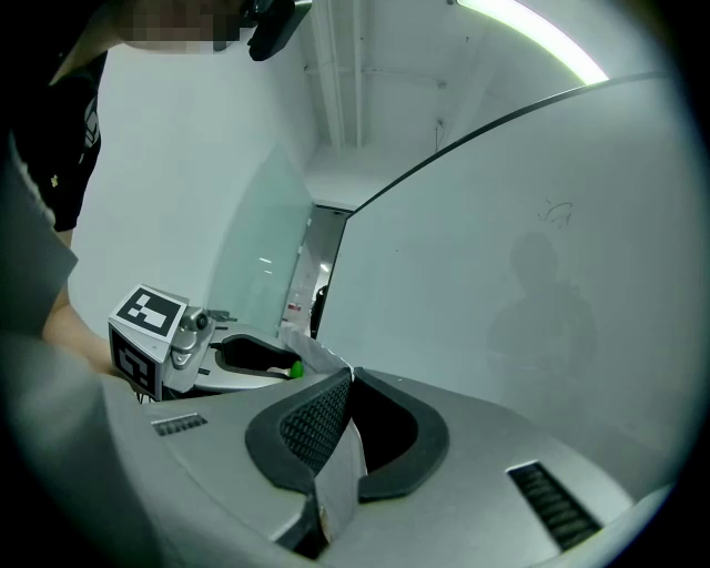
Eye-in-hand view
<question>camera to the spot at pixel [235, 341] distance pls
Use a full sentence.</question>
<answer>The spot at pixel [235, 341] lies at roughly 17.0 cm from the camera.</answer>
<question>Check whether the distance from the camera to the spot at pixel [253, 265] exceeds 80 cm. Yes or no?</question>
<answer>yes</answer>
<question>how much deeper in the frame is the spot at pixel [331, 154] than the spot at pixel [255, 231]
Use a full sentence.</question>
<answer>The range offset of the spot at pixel [331, 154] beyond the spot at pixel [255, 231] is 84.9 cm.</answer>
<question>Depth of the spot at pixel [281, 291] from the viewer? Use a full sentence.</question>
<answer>From where the picture was taken, the spot at pixel [281, 291] is about 156.1 cm away.</answer>
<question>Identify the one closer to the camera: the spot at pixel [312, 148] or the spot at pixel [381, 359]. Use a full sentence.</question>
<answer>Out of the spot at pixel [312, 148] and the spot at pixel [381, 359], closest to the camera is the spot at pixel [381, 359].</answer>
